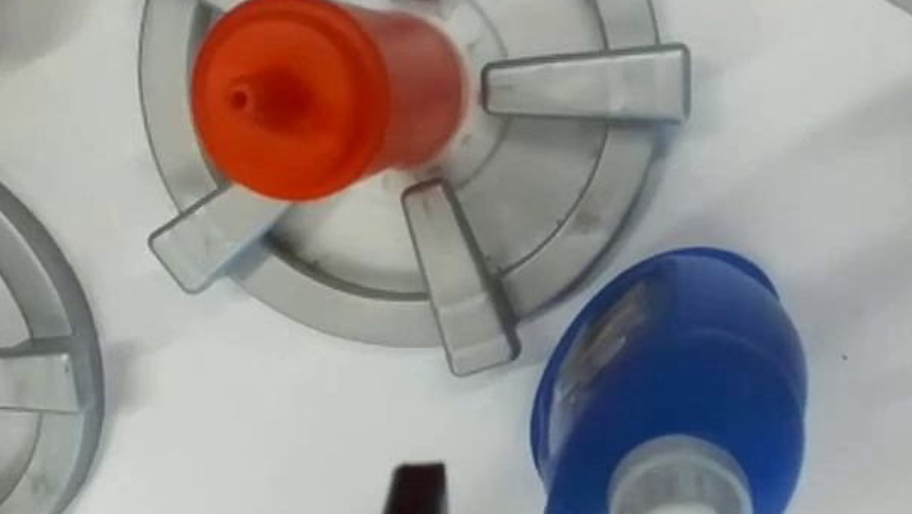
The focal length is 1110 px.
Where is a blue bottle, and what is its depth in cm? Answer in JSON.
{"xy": [683, 409], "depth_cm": 20.1}
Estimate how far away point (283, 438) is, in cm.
30.8
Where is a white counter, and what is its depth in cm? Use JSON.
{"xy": [889, 444], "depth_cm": 29.4}
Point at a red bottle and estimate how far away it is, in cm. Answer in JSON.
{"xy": [313, 96], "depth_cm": 18.7}
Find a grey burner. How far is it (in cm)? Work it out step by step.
Position in the image: (587, 81)
Edge pixels: (143, 105), (687, 105)
Size in the image = 687 - 143 = 544 px
Physical size ≈ 13.5 cm
Depth = focal length × physical size / size in the image = 1110 × 13.5 / 544 = 27.5 cm
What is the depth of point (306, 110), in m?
0.19
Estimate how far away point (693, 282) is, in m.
0.25
